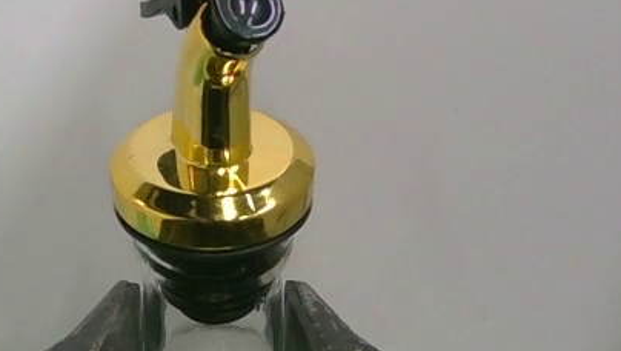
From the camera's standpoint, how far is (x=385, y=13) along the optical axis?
339mm

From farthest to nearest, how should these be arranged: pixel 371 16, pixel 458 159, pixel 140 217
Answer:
pixel 458 159 > pixel 371 16 > pixel 140 217

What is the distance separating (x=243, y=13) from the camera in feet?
0.301

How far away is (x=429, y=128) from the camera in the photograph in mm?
385

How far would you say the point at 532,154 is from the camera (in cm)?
41.9

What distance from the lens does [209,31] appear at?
0.092 meters

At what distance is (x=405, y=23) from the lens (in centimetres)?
34.6

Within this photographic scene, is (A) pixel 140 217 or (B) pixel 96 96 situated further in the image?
(B) pixel 96 96

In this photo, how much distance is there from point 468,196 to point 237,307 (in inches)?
12.62

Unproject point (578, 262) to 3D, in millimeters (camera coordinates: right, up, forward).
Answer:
(185, -62, 488)

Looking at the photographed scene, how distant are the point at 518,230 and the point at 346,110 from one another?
0.163m

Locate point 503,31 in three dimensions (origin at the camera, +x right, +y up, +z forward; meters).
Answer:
(0.098, 0.074, 0.367)

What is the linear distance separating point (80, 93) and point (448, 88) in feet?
0.638

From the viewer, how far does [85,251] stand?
0.354 meters

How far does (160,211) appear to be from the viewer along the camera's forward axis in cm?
10.2

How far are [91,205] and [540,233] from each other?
29.3 cm

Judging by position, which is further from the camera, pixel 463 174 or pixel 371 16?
pixel 463 174

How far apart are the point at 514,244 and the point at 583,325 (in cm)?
12.5

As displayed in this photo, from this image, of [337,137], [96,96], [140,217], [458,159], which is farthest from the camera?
[458,159]

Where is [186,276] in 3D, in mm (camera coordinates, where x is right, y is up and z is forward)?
(-21, -17, 110)

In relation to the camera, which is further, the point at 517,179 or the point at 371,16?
the point at 517,179

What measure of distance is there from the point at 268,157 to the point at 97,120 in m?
0.229

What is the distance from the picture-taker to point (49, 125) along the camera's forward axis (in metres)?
0.311
